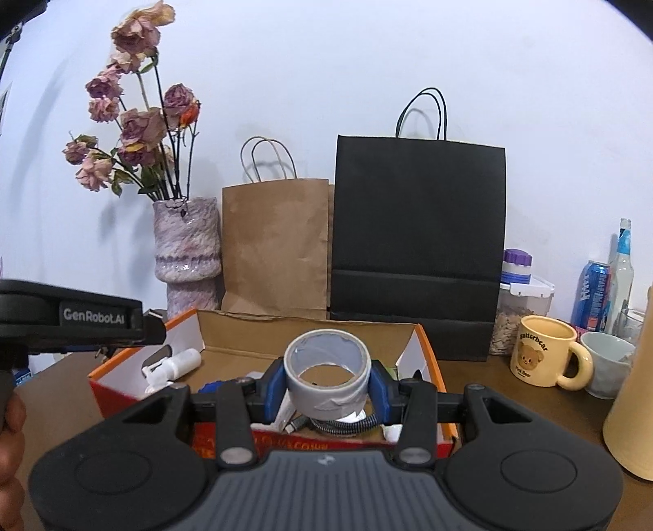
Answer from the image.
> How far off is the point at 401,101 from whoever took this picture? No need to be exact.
Approx. 45 cm.
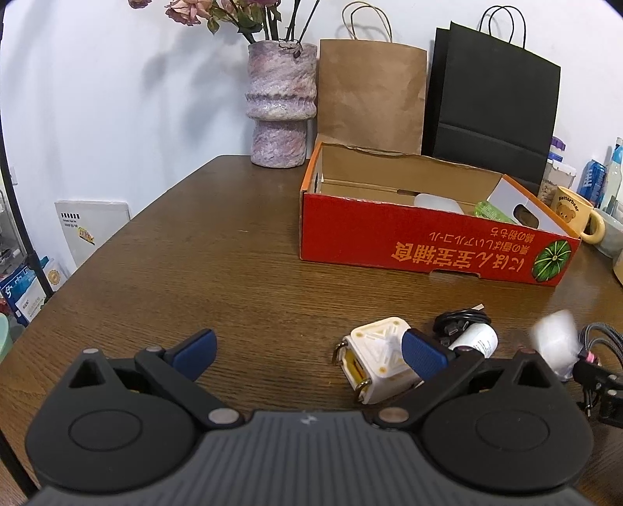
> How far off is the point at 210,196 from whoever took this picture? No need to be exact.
Approx. 41 cm.
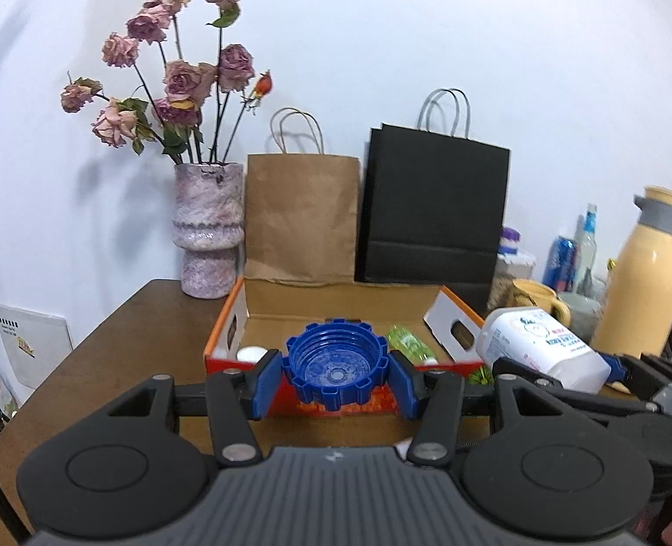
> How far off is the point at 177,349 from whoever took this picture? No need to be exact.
Approx. 39 cm.
